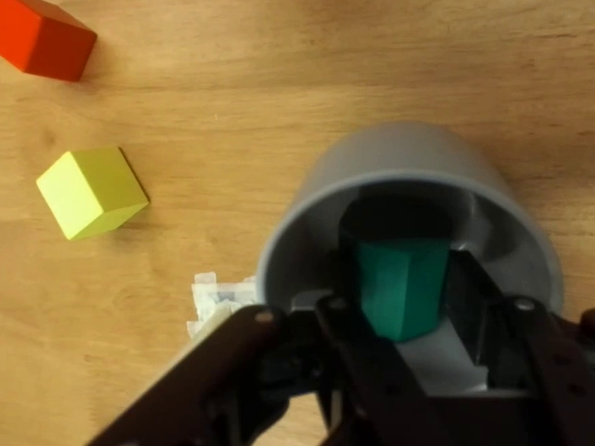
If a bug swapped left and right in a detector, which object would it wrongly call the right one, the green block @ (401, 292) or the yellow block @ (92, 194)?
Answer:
the yellow block
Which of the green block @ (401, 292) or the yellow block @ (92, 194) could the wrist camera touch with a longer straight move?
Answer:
the yellow block
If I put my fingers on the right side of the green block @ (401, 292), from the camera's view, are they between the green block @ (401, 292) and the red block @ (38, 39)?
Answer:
no
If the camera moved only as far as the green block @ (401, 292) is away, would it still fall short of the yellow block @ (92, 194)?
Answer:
yes
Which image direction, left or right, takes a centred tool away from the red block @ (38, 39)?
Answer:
right
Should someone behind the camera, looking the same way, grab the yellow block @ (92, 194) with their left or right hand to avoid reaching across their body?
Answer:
left
